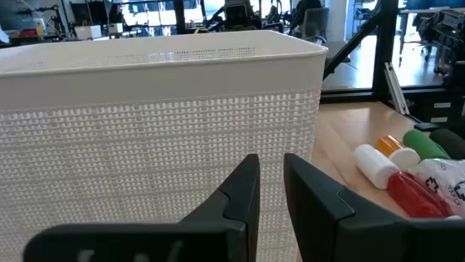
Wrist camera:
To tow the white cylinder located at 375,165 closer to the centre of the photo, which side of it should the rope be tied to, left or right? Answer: left
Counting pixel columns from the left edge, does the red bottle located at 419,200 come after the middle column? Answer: yes
